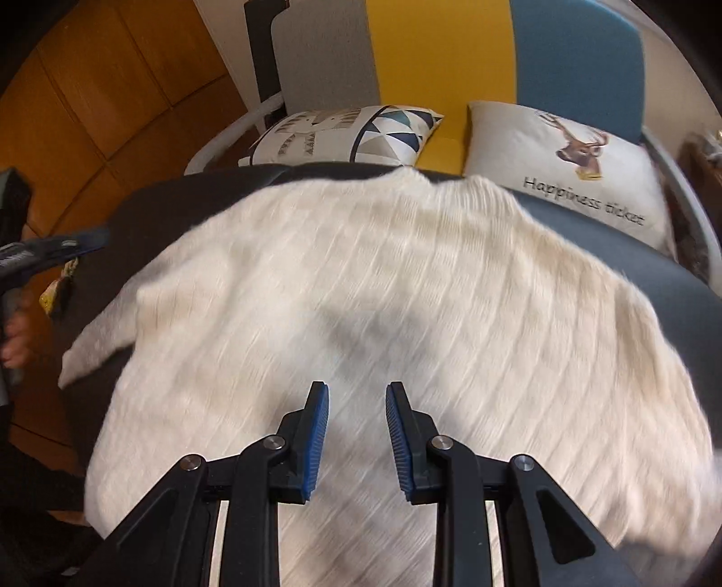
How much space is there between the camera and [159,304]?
23.7cm

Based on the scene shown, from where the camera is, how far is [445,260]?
0.678ft

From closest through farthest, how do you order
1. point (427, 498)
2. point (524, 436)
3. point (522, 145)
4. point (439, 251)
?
1. point (427, 498)
2. point (524, 436)
3. point (439, 251)
4. point (522, 145)

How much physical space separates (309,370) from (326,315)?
0.044 m

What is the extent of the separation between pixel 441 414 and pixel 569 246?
0.592 ft

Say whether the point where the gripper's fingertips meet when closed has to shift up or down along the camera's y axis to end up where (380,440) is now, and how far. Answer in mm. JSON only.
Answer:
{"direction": "down", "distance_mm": 39}

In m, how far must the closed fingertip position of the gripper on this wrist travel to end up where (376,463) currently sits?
0.057

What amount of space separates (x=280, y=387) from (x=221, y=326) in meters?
0.084

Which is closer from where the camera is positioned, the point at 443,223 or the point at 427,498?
the point at 427,498

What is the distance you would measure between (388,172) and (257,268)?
190 millimetres

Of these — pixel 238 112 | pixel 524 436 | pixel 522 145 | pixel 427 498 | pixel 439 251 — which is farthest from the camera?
pixel 238 112

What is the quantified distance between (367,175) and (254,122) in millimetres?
681

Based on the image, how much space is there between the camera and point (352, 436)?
16.2 cm

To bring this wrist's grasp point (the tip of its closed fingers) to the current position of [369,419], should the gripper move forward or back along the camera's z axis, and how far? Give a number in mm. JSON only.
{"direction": "forward", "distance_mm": 36}

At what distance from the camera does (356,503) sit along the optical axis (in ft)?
0.456

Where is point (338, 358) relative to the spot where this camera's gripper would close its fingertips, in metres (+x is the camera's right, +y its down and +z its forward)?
(-0.013, -0.007, 0.061)

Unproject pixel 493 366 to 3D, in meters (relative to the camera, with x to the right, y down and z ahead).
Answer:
(0.089, 0.033, 0.165)

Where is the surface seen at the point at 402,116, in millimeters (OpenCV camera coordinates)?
(114, -486, 552)

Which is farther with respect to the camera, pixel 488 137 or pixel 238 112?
pixel 238 112

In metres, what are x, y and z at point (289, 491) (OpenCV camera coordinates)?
(-0.018, 0.048, 0.064)

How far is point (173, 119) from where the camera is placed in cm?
81.1

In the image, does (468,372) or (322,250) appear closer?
(468,372)

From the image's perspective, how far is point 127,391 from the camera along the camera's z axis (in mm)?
211

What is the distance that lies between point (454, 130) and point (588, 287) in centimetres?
68.2

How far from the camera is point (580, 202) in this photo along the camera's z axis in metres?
0.387

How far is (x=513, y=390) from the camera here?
155 mm

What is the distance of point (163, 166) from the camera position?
2.920 ft
